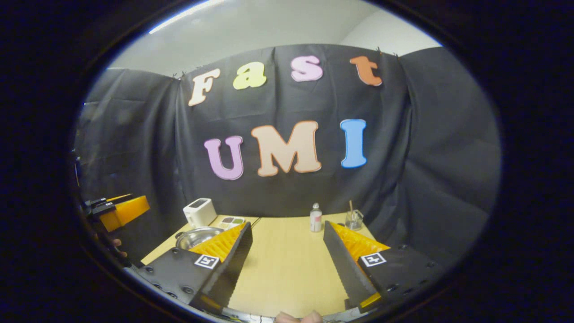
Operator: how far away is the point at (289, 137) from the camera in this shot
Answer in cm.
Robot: 81.3
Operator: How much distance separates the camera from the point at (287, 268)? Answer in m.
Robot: 0.447
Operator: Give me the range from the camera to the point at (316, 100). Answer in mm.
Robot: 772
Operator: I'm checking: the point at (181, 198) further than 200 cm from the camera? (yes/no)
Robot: No
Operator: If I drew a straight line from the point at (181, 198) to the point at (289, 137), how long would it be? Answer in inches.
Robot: 36.8
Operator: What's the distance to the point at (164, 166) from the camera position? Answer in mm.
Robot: 735
